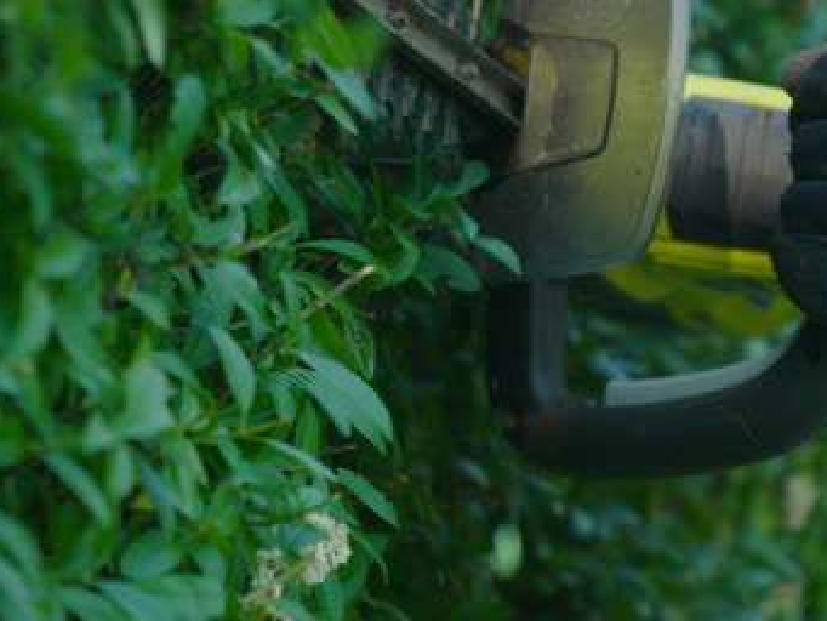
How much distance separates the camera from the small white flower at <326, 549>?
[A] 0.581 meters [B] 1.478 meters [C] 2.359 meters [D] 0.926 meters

D

